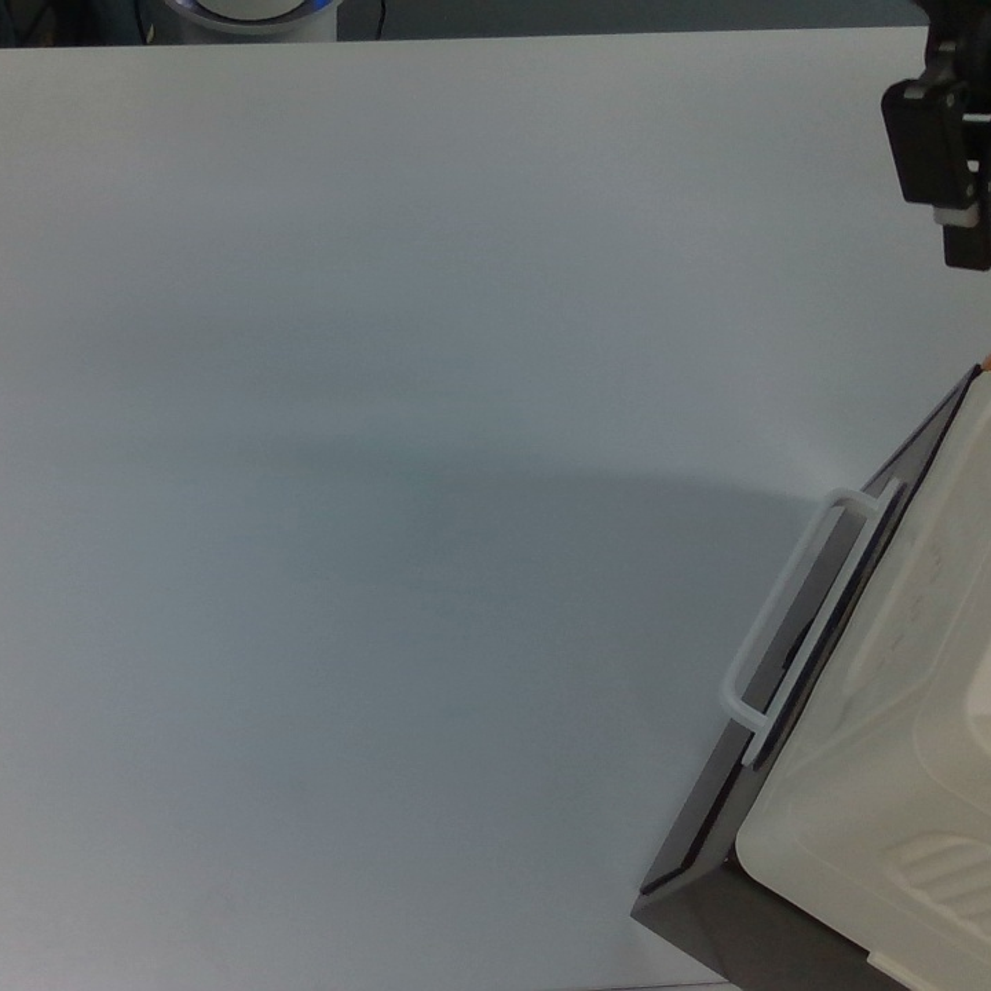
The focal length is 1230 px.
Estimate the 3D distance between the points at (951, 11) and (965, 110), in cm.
5.0
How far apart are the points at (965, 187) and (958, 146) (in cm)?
2.0
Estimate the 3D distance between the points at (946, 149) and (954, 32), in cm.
4.8
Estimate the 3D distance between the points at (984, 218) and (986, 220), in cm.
0.1
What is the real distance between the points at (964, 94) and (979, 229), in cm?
6.3
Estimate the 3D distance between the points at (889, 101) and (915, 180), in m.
0.044
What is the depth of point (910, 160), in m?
0.536
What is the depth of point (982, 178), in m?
0.543
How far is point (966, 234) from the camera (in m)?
0.560
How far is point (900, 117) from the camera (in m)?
0.523
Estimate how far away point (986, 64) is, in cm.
52.1
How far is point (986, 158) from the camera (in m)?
0.541
